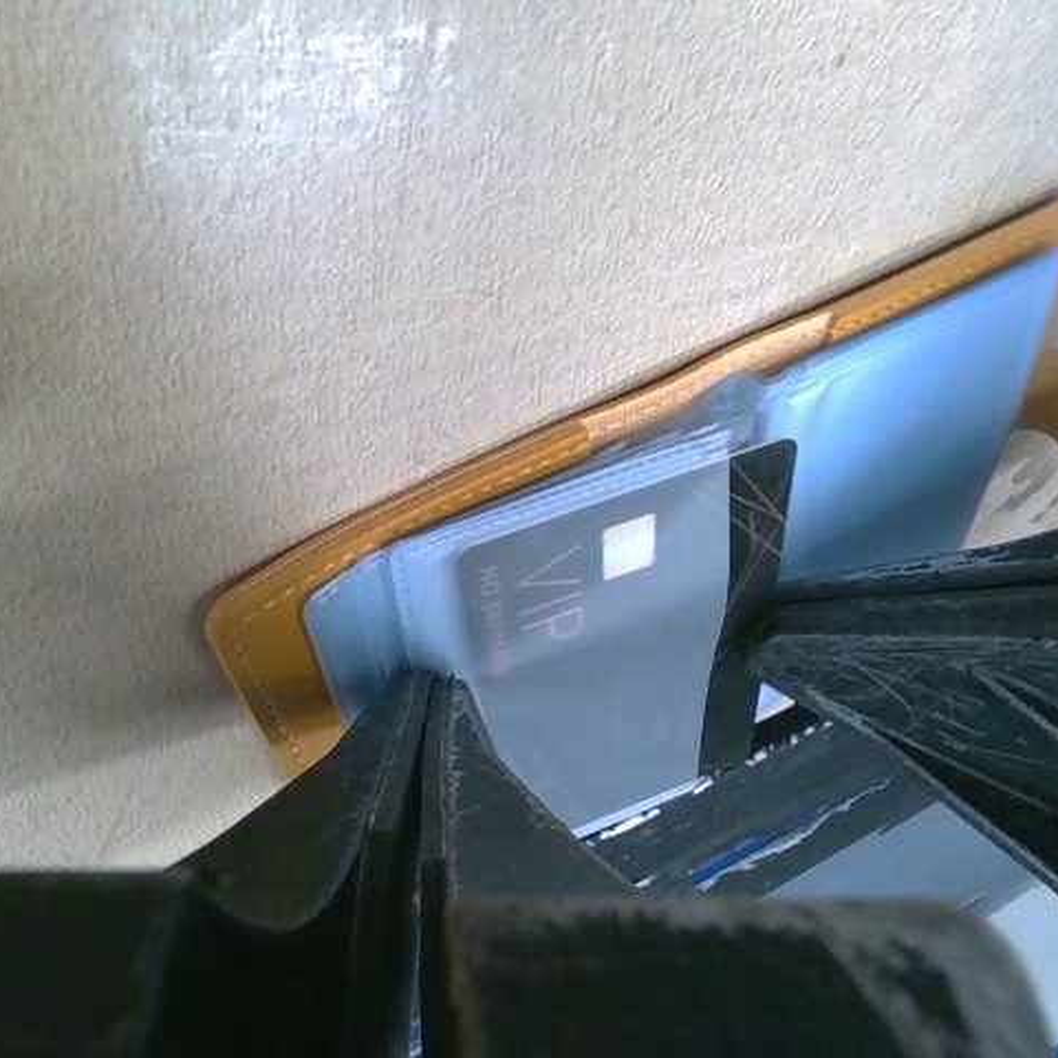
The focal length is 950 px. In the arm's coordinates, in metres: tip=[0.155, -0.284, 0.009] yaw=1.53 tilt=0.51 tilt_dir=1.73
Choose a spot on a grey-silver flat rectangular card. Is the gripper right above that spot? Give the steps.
Grey-silver flat rectangular card: pixel (565, 651)
Going straight down, the gripper lands at: (408, 664)
Gap right in the image ~ 0.023 m
Gap up in the image ~ 0.002 m
Image right, in the arm's axes = (cos(yaw), sin(yaw)) = (cos(1.53), sin(1.53)) = (0.041, 0.999)
Image up, in the arm's axes = (-sin(yaw), cos(yaw)) = (-0.999, 0.041)
Move = gap right * image right + gap up * image up = 0.023 * (0.041, 0.999) + 0.002 * (-0.999, 0.041) = (-0.001, 0.023) m
Target = tip + move = (0.155, -0.284) + (-0.001, 0.023) = (0.154, -0.261) m
Distance to move = sqrt((-0.001)**2 + 0.023**2) = 0.023 m
Lined up (within 0.02 m)? 0.023 >= 0.02, so no
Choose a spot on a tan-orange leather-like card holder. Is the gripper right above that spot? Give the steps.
Tan-orange leather-like card holder: pixel (267, 651)
Going straight down, the gripper lands at: (408, 664)
Gap right in the image ~ -0.023 m
Gap up in the image ~ 0.021 m
Image right, in the arm's axes = (cos(yaw), sin(yaw)) = (cos(1.53), sin(1.53)) = (0.041, 0.999)
Image up, in the arm's axes = (-sin(yaw), cos(yaw)) = (-0.999, 0.041)
Move = gap right * image right + gap up * image up = -0.023 * (0.041, 0.999) + 0.021 * (-0.999, 0.041) = (-0.022, -0.022) m
Target = tip + move = (0.155, -0.284) + (-0.022, -0.022) = (0.133, -0.306) m
Distance to move = sqrt((-0.022)**2 + (-0.022)**2) = 0.031 m
Lined up (within 0.02 m)? 0.031 >= 0.02, so no
